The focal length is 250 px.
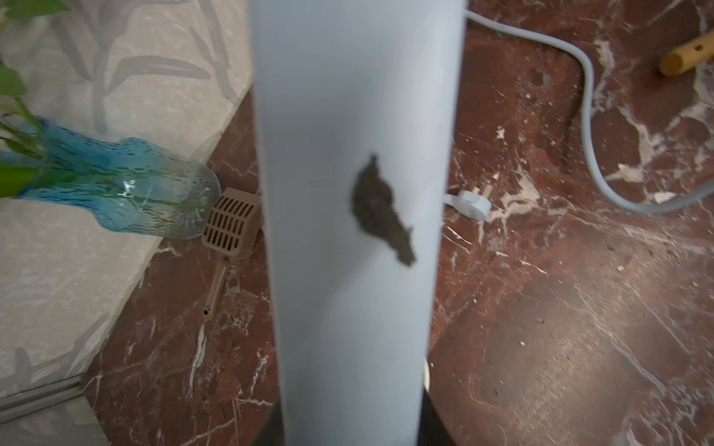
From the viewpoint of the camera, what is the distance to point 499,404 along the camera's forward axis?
265 millimetres

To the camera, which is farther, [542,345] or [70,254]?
[70,254]

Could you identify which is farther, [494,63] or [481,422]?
[494,63]

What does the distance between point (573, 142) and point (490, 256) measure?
0.494 feet

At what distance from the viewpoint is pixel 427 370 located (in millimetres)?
290

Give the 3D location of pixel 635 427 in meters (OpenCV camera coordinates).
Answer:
(0.260, 0.178, 0.231)

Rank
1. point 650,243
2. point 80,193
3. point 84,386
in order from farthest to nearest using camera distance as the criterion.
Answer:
point 84,386 > point 80,193 > point 650,243

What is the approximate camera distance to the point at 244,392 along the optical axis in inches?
14.02

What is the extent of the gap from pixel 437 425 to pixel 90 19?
0.482m

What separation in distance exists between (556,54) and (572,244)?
0.213 metres

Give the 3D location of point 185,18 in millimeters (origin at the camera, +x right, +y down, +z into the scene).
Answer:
(-243, -274, 357)

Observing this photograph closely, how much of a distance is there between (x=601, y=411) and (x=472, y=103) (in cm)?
33.5

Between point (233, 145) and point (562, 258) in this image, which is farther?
point (233, 145)

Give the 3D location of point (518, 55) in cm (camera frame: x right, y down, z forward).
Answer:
(20.4, -19.5, 31.2)

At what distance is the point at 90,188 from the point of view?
29.5cm

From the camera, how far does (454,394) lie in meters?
0.278

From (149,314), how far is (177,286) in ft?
0.249

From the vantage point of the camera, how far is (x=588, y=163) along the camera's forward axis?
0.895 feet

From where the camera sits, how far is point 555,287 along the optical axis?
0.871 feet

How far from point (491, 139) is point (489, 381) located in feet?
0.854

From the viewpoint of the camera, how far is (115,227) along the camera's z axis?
12.74 inches

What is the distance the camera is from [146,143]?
35.2cm

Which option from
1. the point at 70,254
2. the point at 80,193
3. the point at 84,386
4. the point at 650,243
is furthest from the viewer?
the point at 84,386
